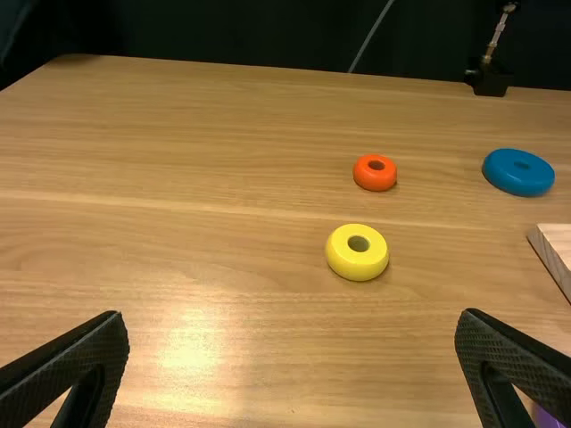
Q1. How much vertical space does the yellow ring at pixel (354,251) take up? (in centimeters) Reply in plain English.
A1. It stands 2.0 cm high.

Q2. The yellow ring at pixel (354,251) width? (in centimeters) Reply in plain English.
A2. I'd estimate 4.6 cm.

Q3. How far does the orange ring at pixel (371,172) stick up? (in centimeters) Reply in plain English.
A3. I'd say 2.0 cm.

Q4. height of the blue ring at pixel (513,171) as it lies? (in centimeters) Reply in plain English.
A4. I'd say 2.0 cm.

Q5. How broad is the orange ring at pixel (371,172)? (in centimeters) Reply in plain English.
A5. I'd put it at 4.1 cm.

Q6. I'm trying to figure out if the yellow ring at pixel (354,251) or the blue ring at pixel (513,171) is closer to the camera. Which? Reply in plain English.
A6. The yellow ring is nearer.

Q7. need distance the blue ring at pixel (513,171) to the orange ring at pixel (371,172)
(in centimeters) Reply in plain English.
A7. The distance is about 14.8 cm.

